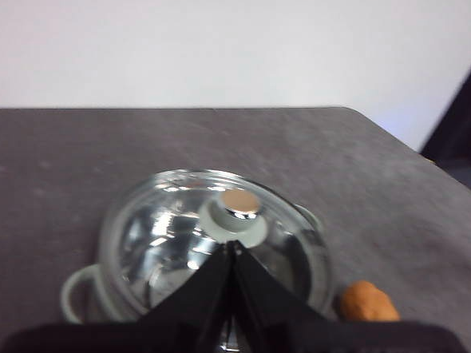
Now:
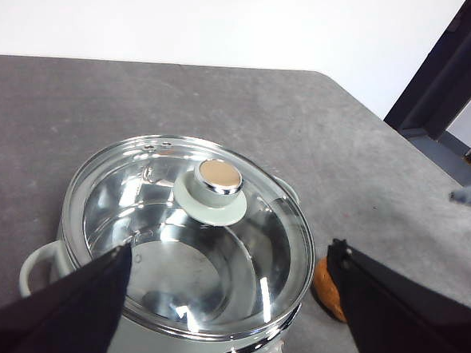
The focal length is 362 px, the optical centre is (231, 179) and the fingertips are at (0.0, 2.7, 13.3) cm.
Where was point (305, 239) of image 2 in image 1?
[325, 261]
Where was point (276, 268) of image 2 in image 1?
[297, 287]
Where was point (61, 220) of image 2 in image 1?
[99, 248]
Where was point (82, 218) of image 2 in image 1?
[117, 246]
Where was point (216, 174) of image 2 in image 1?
[235, 200]
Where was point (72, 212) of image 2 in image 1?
[108, 240]
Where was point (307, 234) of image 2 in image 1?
[327, 255]
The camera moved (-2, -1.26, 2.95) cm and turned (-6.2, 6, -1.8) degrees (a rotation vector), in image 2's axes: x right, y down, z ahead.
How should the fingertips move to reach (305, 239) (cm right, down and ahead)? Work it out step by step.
In image 1: (325, 261)
Lens distortion: small
Corrected for the turn = (325, 261) rotated by (6.2, -6, 1.8) degrees = (282, 222)
Parallax in x = 282 - 305 = -23 px
Pixels from centre = 282 - 231 = 51 px
Depth = (focal length * move right - pixels from centre * move ahead) / parallax = (362 * (-2) - 51 * 2.95) / (-23) = (-724 - 150.45) / (-23) = -874.45 / (-23) = 38.0 cm
Right of the camera = (x - centre x) * depth / focal length = (305 - 231) * 38.0 / 362 = 7.8 cm
Down from the camera = (y - centre y) * depth / focal length = (239 - 179) * 38.0 / 362 = 6.3 cm
From the fingertips = (right, down, depth) - fingertips = (7.8, 6.3, 38.0) - (0.0, 2.7, 13.3) = (7.8, 3.6, 24.7) cm
Is that point where the fingertips would close? no
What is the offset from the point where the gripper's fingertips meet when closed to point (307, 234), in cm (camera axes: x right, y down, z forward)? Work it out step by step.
In image 1: (327, 255)
Lens distortion: small
Corrected for the turn = (327, 255) rotated by (6.2, -6, 1.8) degrees = (284, 216)
Parallax in x = 284 - 307 = -23 px
Pixels from centre = 284 - 231 = 53 px
Depth = (focal length * move right - pixels from centre * move ahead) / parallax = (362 * (-2) - 53 * 2.95) / (-23) = (-724 - 156.35) / (-23) = -880.35 / (-23) = 38.3 cm
Right of the camera = (x - centre x) * depth / focal length = (307 - 231) * 38.3 / 362 = 8.0 cm
Down from the camera = (y - centre y) * depth / focal length = (234 - 179) * 38.3 / 362 = 5.8 cm
From the fingertips = (right, down, depth) - fingertips = (8.0, 5.8, 38.3) - (0.0, 2.7, 13.3) = (8.0, 3.1, 25.0) cm
Is that point where the fingertips would close? no
